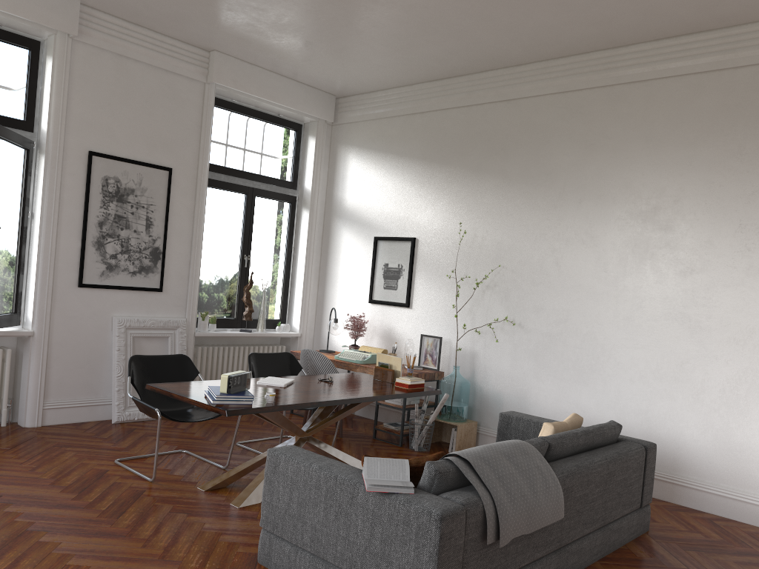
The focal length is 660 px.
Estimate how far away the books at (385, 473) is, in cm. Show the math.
Opposite edges: (362, 473), (409, 476)
True size: about 23.1 cm
Size in the image = sqrt((409 - 362)^2 + (476 - 473)^2) = 47 px
Distance from the camera = focal length * true size / size in the image = 660 * 23.1 / 47 = 324.4 cm
